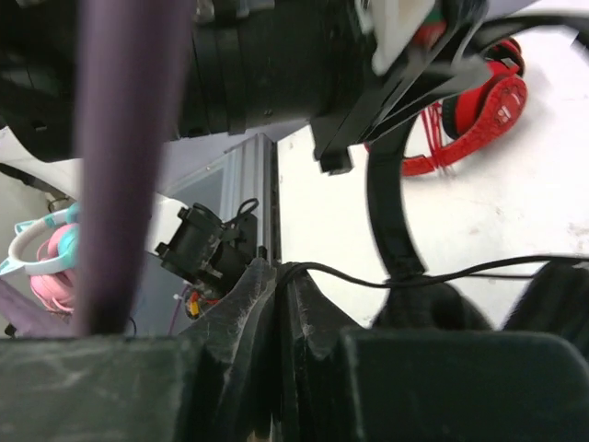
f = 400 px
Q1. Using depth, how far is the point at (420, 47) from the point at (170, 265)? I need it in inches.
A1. 16.0

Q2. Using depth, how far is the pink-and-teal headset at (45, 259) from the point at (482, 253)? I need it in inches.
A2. 30.6

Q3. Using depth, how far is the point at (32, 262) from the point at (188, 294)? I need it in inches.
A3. 13.1

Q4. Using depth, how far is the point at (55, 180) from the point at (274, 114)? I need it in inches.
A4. 13.6

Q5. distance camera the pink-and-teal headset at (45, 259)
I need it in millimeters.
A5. 775

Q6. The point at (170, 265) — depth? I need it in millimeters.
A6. 460

